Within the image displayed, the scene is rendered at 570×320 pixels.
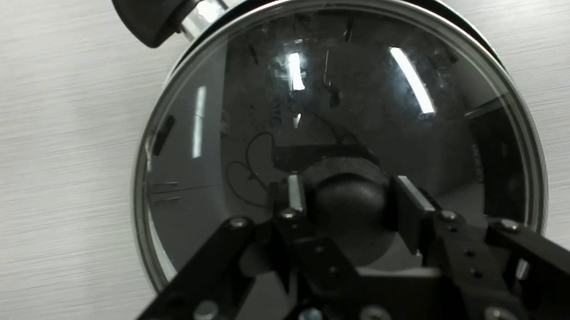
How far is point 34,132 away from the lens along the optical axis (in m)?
0.32

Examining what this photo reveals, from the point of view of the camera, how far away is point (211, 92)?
0.19 meters

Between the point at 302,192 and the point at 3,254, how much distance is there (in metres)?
0.36

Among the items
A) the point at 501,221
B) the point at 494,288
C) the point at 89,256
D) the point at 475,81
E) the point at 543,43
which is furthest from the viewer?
the point at 89,256

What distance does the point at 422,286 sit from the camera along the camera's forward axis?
0.09 m

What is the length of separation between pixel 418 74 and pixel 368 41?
3.5cm

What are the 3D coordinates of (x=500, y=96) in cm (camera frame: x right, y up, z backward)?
(12.4, 3.7, -18.9)

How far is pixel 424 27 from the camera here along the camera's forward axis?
184 mm

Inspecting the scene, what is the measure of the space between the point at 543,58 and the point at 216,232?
1.133 feet

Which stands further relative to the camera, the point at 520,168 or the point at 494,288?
the point at 520,168

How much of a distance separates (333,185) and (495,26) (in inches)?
10.41

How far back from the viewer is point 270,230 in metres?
0.12

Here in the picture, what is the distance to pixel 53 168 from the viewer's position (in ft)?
1.06

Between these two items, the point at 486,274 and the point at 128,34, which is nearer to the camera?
the point at 486,274

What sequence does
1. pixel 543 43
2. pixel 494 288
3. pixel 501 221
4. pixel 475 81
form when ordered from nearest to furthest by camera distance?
pixel 494 288, pixel 501 221, pixel 475 81, pixel 543 43

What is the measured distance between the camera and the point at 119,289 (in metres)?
0.34

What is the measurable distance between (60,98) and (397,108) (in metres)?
0.31

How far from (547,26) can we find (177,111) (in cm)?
33.5

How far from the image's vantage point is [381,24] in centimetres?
18.4

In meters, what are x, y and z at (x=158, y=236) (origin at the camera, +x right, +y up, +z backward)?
(-0.081, -0.048, -0.207)

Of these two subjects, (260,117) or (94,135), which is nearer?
(260,117)

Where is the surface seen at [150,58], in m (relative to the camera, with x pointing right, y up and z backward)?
(-0.128, 0.097, -0.308)

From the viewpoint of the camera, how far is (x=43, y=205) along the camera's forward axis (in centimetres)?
32.7
